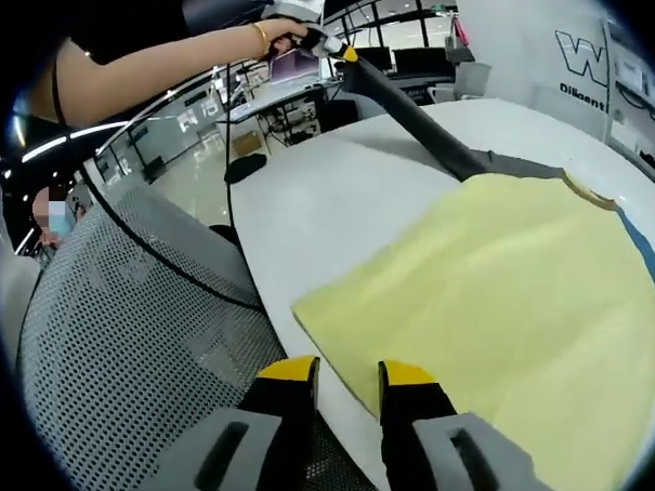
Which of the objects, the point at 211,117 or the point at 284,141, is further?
the point at 211,117

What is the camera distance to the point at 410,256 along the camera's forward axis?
18.4 cm

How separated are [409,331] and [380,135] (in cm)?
40.7

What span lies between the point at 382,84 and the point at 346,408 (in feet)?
1.40

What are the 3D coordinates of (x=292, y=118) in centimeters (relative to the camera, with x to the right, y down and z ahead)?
(-69.3, -242.8, 384.9)

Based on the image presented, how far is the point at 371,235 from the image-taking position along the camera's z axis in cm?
22.0

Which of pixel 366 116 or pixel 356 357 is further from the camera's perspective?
pixel 366 116

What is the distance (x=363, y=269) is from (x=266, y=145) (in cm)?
398.2

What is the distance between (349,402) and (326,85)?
0.65 m

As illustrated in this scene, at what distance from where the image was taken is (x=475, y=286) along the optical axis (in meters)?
0.15

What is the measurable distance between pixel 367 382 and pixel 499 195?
0.803ft

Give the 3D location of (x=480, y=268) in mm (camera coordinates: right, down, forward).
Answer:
(123, 18, 154)

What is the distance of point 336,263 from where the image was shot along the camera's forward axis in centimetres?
20.6

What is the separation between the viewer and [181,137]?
4717mm

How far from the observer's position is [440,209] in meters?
0.22

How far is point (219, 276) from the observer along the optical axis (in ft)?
0.69

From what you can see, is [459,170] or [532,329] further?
[459,170]

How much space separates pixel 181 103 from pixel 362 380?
6.85 metres

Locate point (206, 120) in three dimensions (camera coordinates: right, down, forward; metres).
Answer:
(-3.247, -3.319, 4.766)

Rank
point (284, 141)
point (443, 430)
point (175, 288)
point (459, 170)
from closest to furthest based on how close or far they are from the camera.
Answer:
point (443, 430) < point (175, 288) < point (459, 170) < point (284, 141)

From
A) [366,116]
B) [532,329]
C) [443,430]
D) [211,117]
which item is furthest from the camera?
[211,117]

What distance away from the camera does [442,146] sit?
0.28m

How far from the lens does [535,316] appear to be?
0.11m
